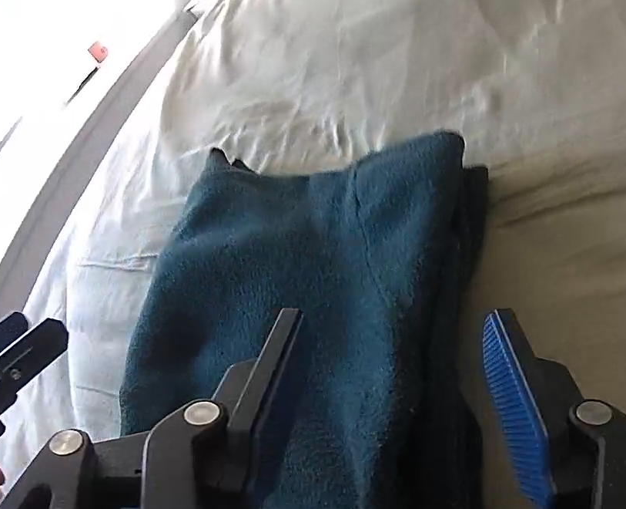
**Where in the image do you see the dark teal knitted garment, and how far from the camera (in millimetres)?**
(332, 343), 243 mm

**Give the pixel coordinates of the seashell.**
no seashell in view

